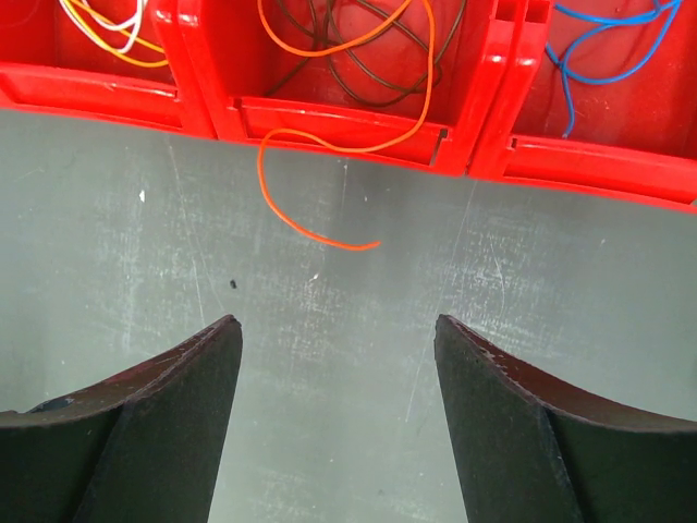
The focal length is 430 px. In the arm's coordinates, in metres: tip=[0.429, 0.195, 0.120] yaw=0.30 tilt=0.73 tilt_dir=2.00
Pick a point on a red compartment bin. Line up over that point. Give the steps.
Red compartment bin: at (54, 73)
Where the gripper would land: (359, 273)
Error right in the picture ~ -0.140 m
Error up in the picture ~ 0.100 m
Picture right, in the arm's axes = (cos(yaw), sin(yaw)) = (cos(0.30), sin(0.30)) = (0.955, 0.296)
Picture up, in the arm's axes = (-sin(yaw), cos(yaw)) = (-0.296, 0.955)
Move = error right * picture right + error up * picture up = -0.140 * (0.955, 0.296) + 0.100 * (-0.296, 0.955) = (-0.163, 0.054) m
New position = tip + move = (0.429, 0.195) + (-0.163, 0.054) = (0.266, 0.249) m
Distance to move = sqrt((-0.163)**2 + 0.054**2) = 0.172 m
Lined up to begin with (within 0.02 m)? 0.172 >= 0.02, so no
